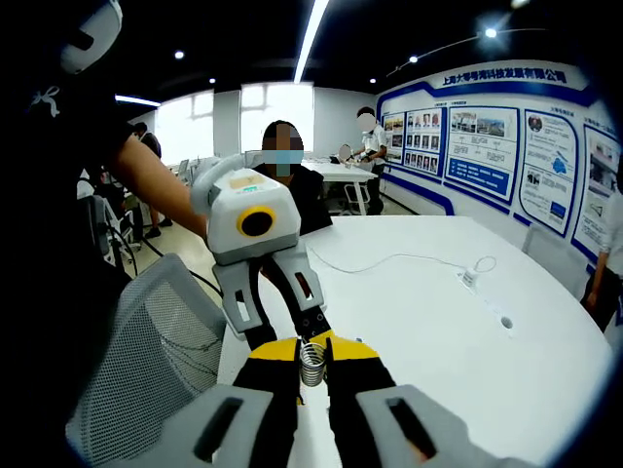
i need the depth for the spot at (x=273, y=234)
Options: 0.11 m | 0.16 m
-> 0.16 m
does the spot at (x=301, y=111) sit further than 2 m away from the lens
Options: Yes | No
-> Yes
Please tell me the depth of the spot at (x=421, y=204) as seen from the camera.
Options: 3.07 m | 0.96 m | 1.72 m
-> 3.07 m
Is the spot at (x=413, y=155) more remote from the camera than the spot at (x=477, y=161)?
Options: Yes | No
-> Yes
is the camera less than 8 m away from the spot at (x=219, y=95)
Options: Yes | No
-> Yes
